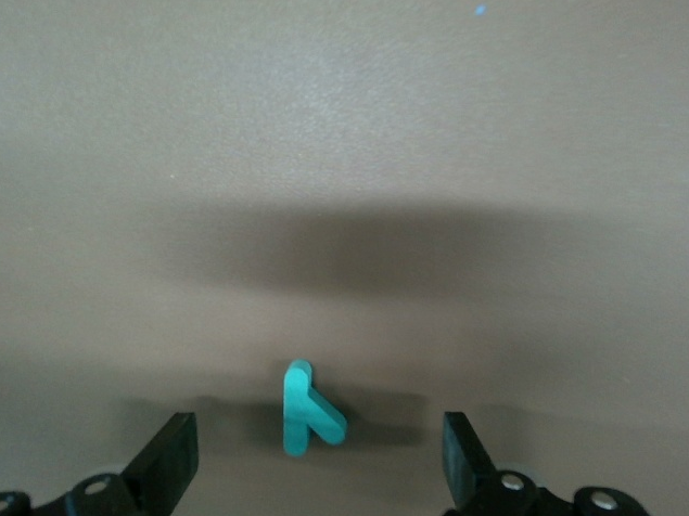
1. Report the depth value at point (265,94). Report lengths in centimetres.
13.7 centimetres.
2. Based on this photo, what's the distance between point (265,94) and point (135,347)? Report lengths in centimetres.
It comes to 10.3 centimetres.
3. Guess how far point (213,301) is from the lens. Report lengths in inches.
It's about 6.0 inches away.
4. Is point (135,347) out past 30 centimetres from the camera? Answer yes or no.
No.
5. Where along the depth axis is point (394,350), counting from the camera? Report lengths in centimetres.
Looks like 15.1 centimetres.
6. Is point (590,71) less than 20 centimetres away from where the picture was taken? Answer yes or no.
Yes.
